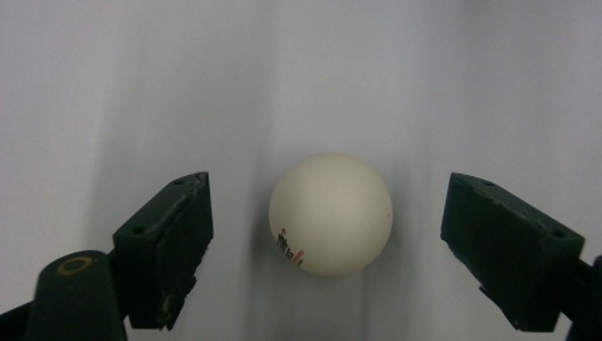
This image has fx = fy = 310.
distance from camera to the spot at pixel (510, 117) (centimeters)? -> 13.0 centimeters
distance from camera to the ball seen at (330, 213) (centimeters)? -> 9.1 centimeters
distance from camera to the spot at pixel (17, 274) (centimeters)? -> 13.8 centimeters
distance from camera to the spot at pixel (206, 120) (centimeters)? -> 14.2 centimeters
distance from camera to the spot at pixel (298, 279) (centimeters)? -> 12.7 centimeters
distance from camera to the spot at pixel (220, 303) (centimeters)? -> 12.8 centimeters
